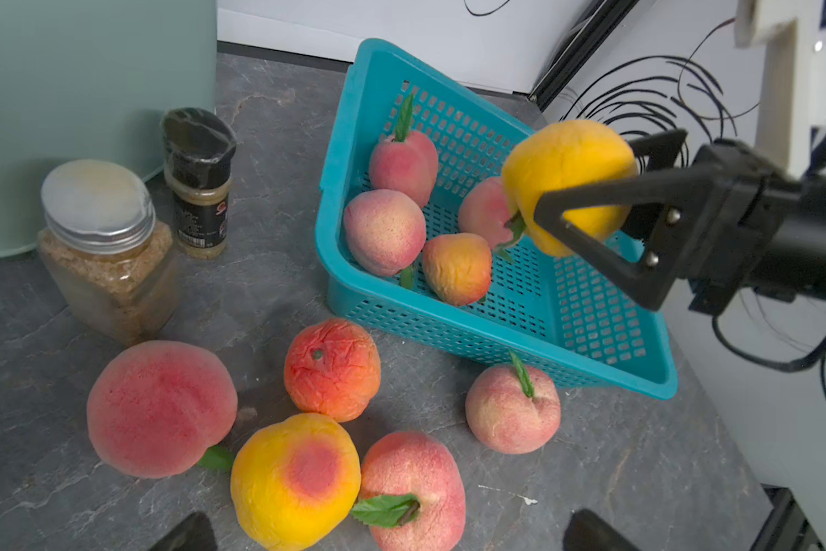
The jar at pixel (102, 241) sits 175 mm from the gripper's fingertips.
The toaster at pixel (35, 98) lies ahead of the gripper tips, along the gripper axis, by 151 mm.
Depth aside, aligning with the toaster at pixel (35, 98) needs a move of 178 mm to the left and 96 mm up.
